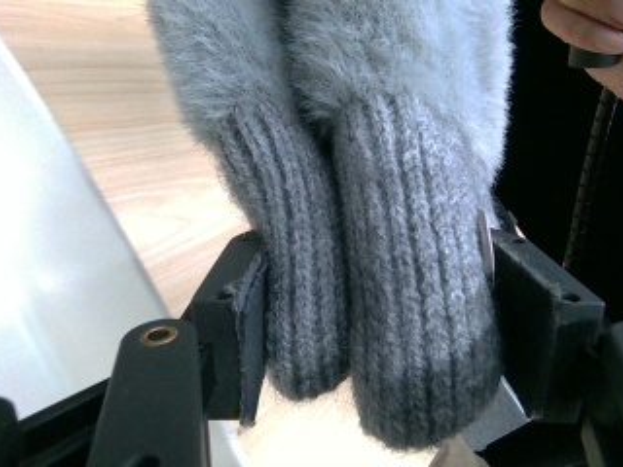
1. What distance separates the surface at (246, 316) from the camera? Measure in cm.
Maybe 7.5 centimeters.
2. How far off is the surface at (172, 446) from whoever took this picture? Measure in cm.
That's 4.9 centimeters.
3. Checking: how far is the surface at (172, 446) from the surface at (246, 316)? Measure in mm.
Straight line: 28 millimeters.
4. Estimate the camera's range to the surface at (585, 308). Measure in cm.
The surface at (585, 308) sits about 6.6 centimeters away.
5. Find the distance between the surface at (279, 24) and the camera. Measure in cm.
8.9 centimeters or so.
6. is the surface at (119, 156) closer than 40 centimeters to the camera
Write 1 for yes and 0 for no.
1
